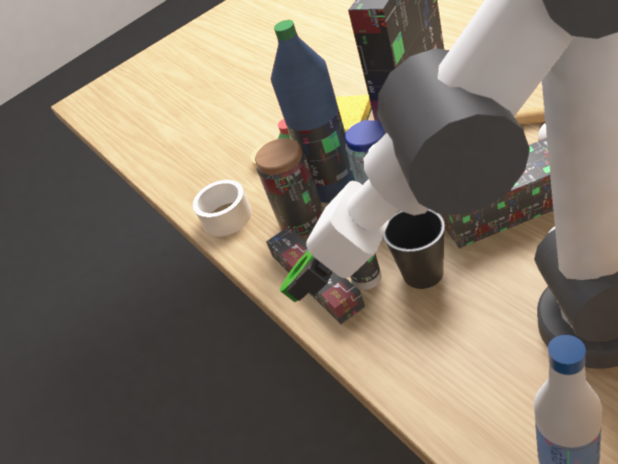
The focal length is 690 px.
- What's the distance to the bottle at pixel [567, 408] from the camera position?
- 0.634 m
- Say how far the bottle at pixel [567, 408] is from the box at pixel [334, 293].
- 0.401 m
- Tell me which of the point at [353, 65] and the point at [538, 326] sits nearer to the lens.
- The point at [538, 326]
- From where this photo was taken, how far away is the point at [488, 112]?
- 0.529 m
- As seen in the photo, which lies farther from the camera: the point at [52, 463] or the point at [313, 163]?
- The point at [52, 463]
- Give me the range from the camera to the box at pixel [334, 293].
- 0.975 m
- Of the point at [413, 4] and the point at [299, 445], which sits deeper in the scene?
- The point at [299, 445]
